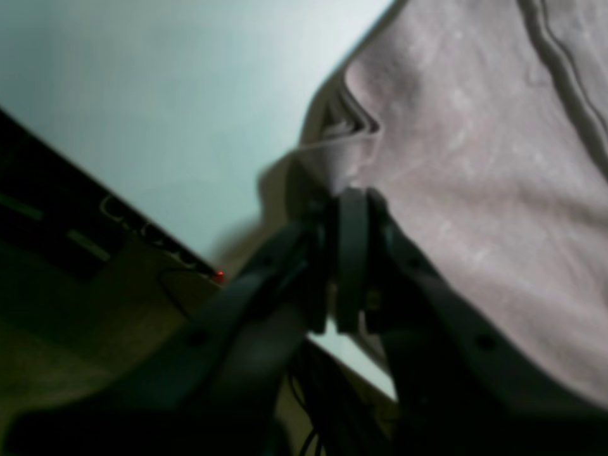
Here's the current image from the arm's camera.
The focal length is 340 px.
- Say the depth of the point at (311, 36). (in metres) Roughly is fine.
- It's roughly 0.11 metres from the lens.
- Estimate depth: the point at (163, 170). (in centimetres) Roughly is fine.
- The point at (163, 170) sits about 11 centimetres away.
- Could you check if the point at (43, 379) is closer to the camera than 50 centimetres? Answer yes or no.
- no
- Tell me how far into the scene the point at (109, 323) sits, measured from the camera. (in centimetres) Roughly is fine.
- I'd say 77 centimetres.
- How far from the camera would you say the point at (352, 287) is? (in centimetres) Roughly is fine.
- Somewhere near 10 centimetres.
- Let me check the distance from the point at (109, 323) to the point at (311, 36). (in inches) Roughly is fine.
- Close to 32 inches.
